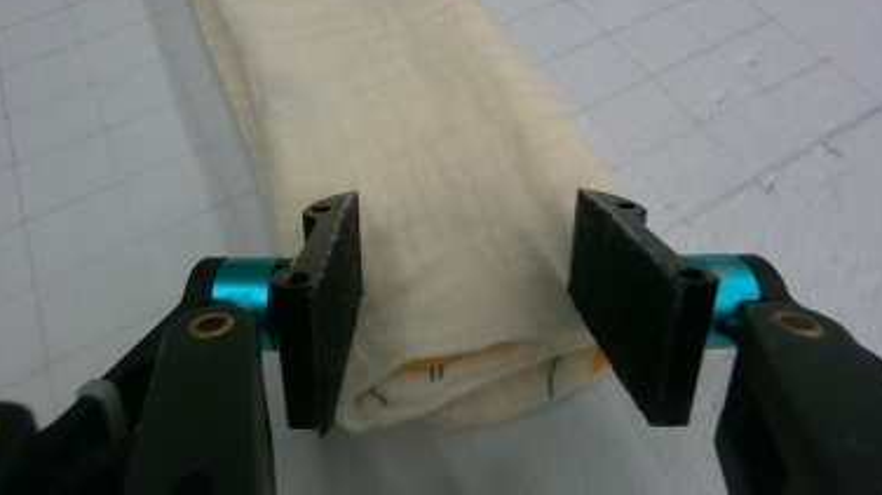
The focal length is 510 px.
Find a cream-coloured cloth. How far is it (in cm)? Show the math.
Location: (395, 106)
Opposite edges: (274, 198), (553, 102)
Apparent span = √((553 - 274)² + (198 - 102)²) = 295 px
Actual span ≈ 7.3 cm
Depth = focal length · actual span / apparent span = 510 · 7.3 / 295 = 12.6 cm
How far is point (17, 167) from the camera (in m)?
0.136
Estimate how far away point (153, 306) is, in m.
0.115
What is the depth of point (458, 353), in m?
0.093
